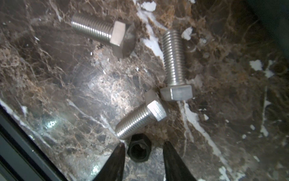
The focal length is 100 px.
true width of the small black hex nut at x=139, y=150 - 2.0 cm.
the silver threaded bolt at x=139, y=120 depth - 8.2 cm.
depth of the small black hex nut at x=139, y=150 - 10.0 cm.
